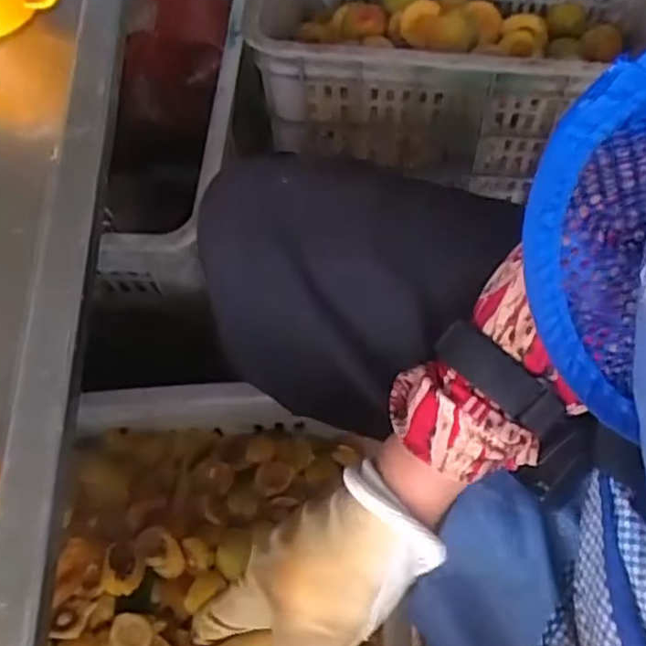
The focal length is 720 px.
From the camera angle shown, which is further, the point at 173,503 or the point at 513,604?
the point at 173,503

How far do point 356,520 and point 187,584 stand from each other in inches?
10.59

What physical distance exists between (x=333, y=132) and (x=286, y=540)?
1.970 ft

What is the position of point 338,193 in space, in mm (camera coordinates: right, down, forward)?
(11, -75, 410)

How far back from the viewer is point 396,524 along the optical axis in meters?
0.34

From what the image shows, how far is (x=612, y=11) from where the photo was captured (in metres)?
1.01

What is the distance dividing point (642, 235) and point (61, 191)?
0.32 m

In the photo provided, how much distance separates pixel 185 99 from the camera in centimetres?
92.1

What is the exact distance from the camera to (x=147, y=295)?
2.487ft

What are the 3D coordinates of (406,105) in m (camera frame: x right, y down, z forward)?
(0.098, -0.247, 0.799)

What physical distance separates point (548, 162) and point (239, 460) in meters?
0.41

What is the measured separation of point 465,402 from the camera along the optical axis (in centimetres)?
33.7

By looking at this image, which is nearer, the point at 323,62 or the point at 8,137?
the point at 8,137

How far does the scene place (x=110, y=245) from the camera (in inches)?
25.31

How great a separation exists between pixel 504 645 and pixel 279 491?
0.26m

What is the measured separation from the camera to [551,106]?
2.561ft

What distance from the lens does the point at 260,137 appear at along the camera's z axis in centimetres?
85.4

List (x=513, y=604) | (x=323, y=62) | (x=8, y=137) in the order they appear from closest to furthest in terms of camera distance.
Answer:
(x=513, y=604), (x=8, y=137), (x=323, y=62)

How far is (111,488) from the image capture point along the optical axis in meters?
0.60

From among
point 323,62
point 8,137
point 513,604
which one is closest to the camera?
point 513,604

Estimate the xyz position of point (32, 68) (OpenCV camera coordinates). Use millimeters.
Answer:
(-225, -202, 582)

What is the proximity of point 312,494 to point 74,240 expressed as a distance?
0.30 m
